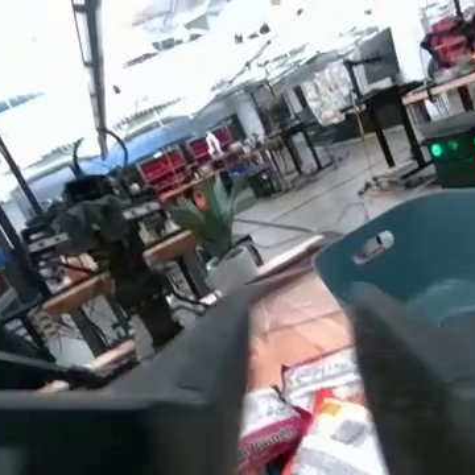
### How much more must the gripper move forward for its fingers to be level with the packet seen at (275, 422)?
7.1 inches.

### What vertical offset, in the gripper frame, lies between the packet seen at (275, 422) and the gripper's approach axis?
Down: 8.3 inches.

